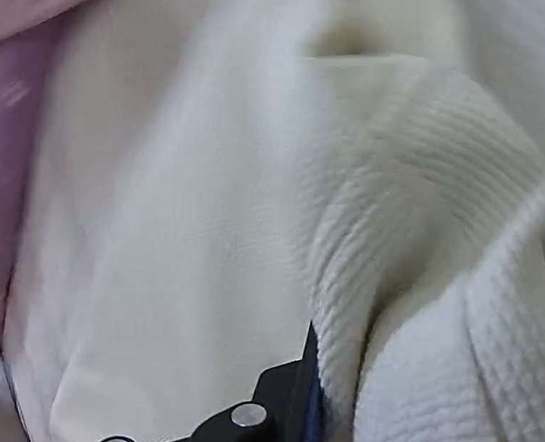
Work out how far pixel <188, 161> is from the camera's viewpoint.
It's 11.8 inches away.
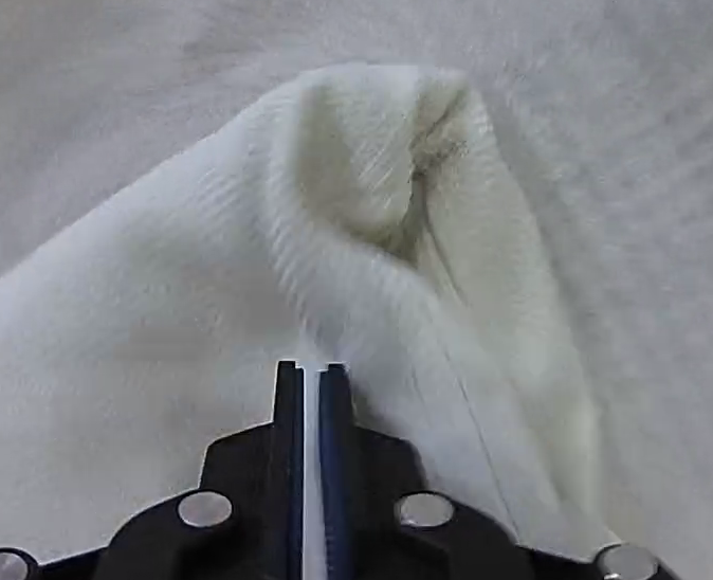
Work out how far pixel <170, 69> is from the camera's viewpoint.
It's 7.3 inches away.
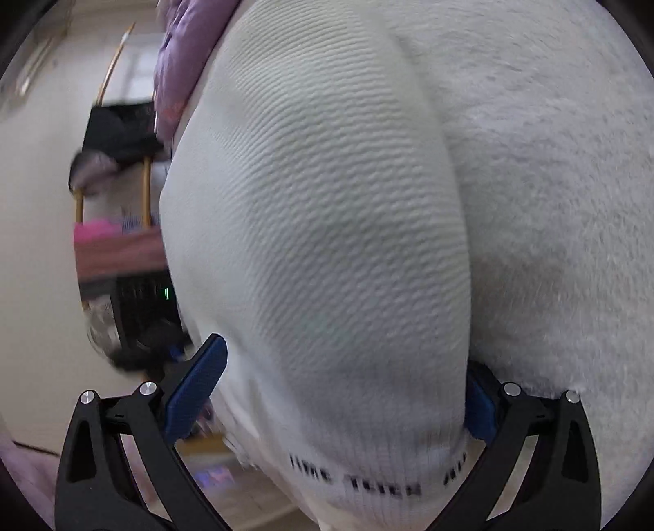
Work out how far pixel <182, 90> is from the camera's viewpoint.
It's 15.7 inches away.
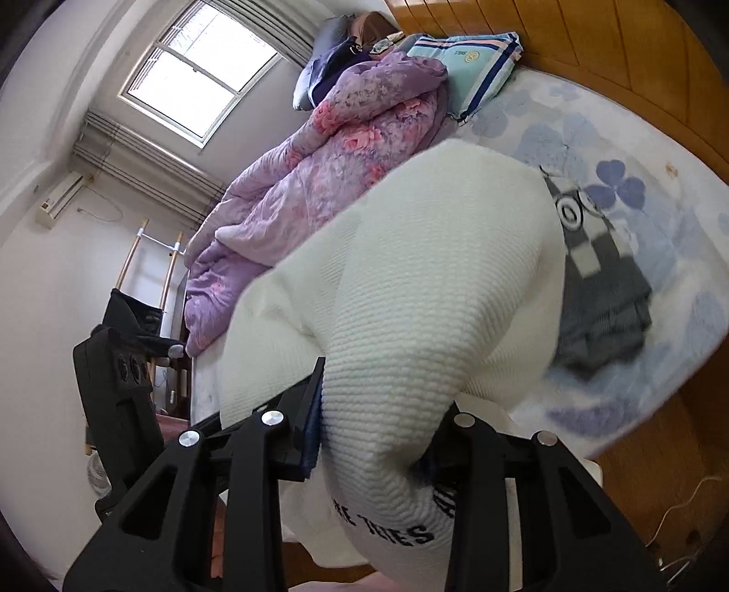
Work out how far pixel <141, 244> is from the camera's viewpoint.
It's 95.9 inches away.
